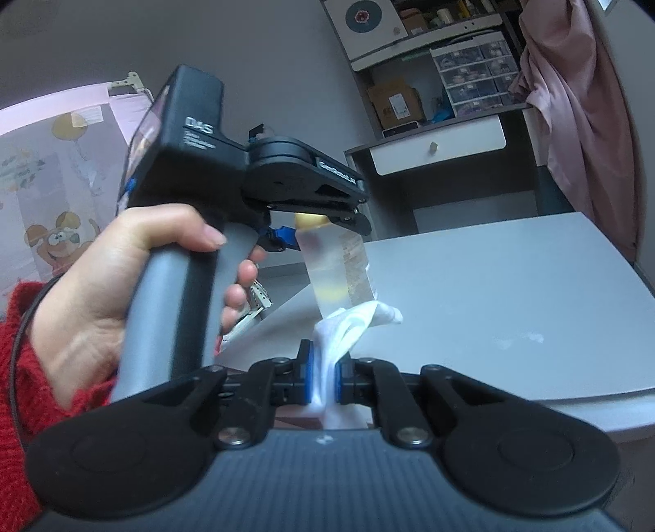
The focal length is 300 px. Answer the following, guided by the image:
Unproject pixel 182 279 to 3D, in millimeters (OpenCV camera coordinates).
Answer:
(-71, 1, 138)

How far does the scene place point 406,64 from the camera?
1.387 meters

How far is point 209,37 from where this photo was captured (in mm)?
1793

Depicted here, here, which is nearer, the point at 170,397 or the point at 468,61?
the point at 170,397

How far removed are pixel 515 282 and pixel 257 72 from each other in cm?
231.6

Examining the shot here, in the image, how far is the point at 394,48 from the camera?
1259mm

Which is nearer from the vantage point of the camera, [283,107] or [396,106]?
[396,106]

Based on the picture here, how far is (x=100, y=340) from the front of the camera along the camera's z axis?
115 millimetres

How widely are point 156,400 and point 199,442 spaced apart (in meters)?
0.025

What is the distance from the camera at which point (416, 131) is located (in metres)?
1.132

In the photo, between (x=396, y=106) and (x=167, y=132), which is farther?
(x=396, y=106)

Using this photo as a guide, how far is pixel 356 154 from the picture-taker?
1.358 metres

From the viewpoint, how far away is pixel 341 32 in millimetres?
1339

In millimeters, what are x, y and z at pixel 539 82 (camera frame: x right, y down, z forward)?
(818, -749, 773)

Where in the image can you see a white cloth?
(352, 323)

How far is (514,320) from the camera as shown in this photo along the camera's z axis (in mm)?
217

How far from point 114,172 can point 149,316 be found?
752mm

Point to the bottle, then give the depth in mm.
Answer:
[340,270], 266 mm

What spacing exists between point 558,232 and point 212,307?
1.428 ft
